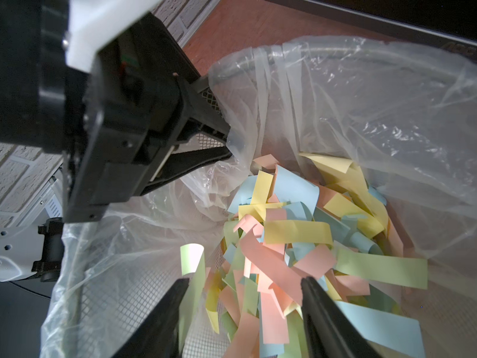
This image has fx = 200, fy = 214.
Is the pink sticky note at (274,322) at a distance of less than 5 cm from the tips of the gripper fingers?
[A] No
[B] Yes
A
